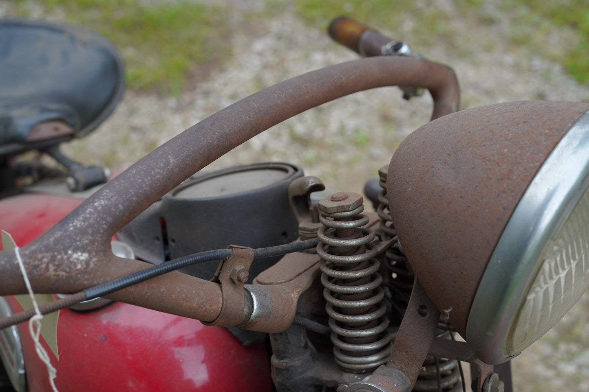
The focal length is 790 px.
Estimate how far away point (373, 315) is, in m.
0.583
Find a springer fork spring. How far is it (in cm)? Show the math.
Position in the image: (352, 285)
Endpoints: (340, 192), (365, 370)
Size in the image = √((365 − 340)² + (370 − 192)²) = 180 px
True size ≈ 13.4 cm
Distance from the camera = focal length × true size ÷ size in the image = 790 × 13.4 ÷ 180 = 58.8 cm
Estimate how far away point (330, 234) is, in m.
0.582
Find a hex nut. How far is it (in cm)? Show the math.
Position in the image: (340, 202)
Endpoints: (317, 206), (363, 199)
Size in the image = √((363 − 317)² + (206 − 199)²) = 47 px
True size ≈ 3.4 cm
Distance from the camera = focal length × true size ÷ size in the image = 790 × 3.4 ÷ 47 = 57.1 cm
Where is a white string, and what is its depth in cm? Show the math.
Position in the image: (36, 325)
Endpoints: (15, 246), (54, 390)
Size in the image = √((54 − 15)² + (390 − 246)²) = 149 px
True size ≈ 9.4 cm
Distance from the camera = focal length × true size ÷ size in the image = 790 × 9.4 ÷ 149 = 49.8 cm
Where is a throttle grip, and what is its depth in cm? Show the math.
Position in the image: (358, 36)
Endpoints: (329, 25), (395, 43)
Size in the image = √((395 − 329)² + (43 − 25)²) = 68 px
True size ≈ 7.8 cm
Distance from the camera = focal length × true size ÷ size in the image = 790 × 7.8 ÷ 68 = 90.6 cm
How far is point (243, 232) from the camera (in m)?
0.666
